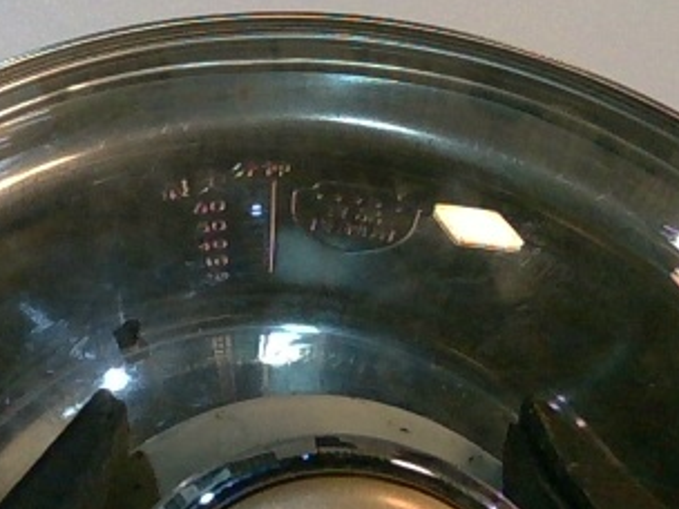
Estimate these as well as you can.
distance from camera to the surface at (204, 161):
17 centimetres
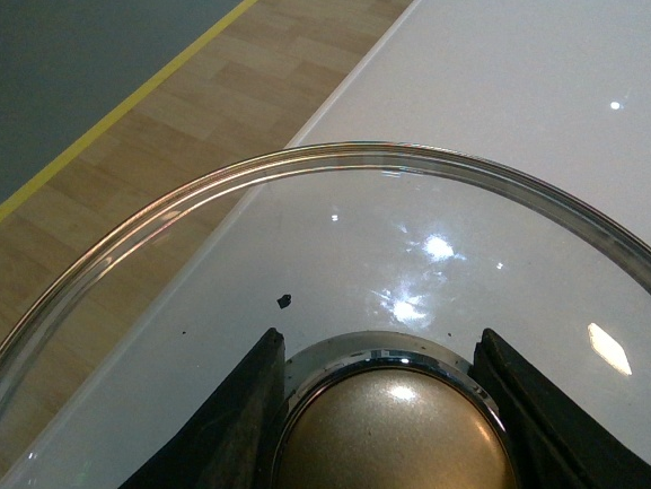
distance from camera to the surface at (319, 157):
18 centimetres
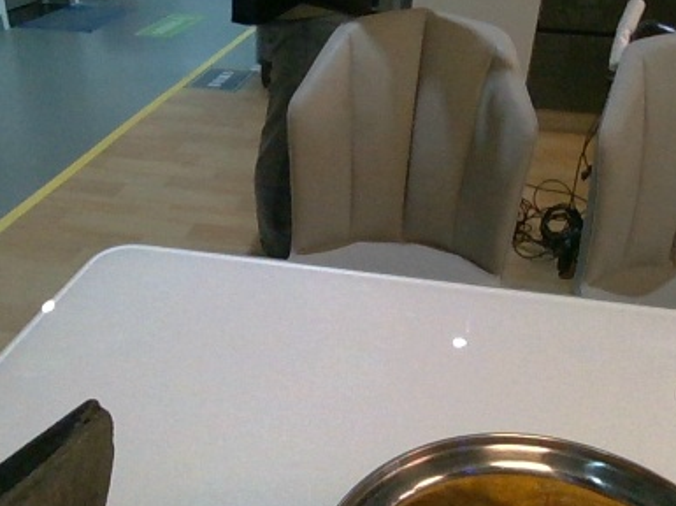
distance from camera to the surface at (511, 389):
66 centimetres
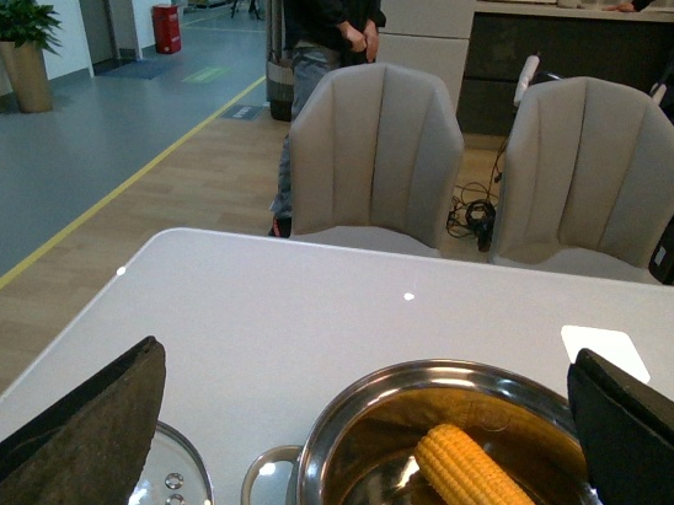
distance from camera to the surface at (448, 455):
39 centimetres
